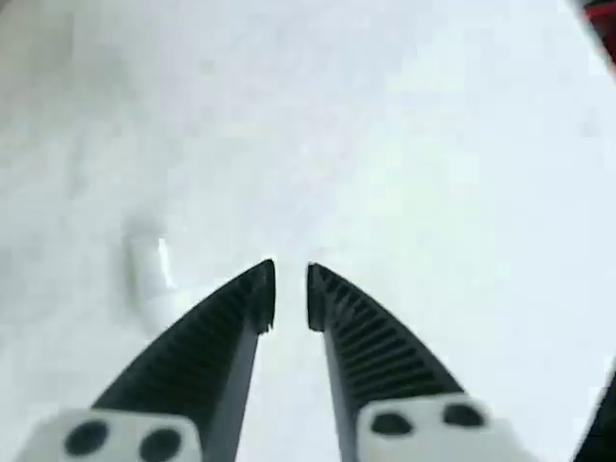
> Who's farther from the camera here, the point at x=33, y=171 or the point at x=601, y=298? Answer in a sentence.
The point at x=601, y=298, it's more distant.
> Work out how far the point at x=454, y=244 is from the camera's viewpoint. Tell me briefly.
Looks like 291 mm.
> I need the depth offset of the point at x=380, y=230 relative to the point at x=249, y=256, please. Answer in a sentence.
The point at x=380, y=230 is farther by 39 mm.
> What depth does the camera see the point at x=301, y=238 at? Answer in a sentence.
The point at x=301, y=238 sits about 237 mm away.
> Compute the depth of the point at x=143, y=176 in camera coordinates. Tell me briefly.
Depth: 199 mm.
